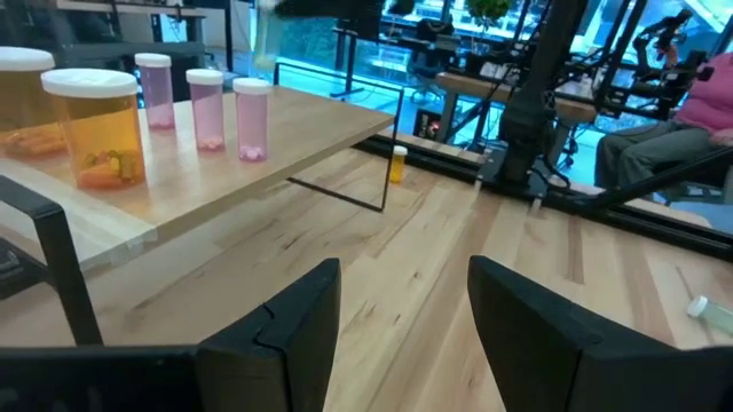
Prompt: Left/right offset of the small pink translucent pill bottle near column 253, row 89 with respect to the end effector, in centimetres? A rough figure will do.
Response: 10cm to the left

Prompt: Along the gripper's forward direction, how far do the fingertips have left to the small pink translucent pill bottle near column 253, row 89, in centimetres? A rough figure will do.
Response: 19cm

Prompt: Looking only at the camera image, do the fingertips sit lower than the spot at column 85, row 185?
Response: Yes

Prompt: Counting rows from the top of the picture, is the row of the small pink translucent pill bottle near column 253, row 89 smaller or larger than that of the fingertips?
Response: Smaller

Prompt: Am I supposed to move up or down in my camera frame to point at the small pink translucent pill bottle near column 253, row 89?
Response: Up

